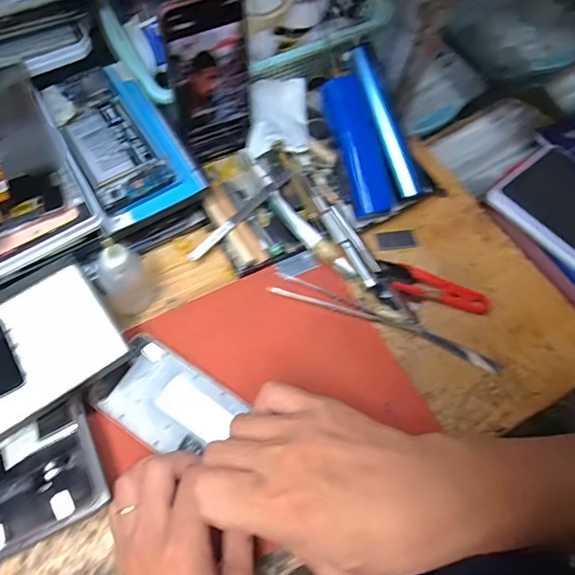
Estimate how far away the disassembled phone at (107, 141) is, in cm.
44.8
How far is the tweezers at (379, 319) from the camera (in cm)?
41.8
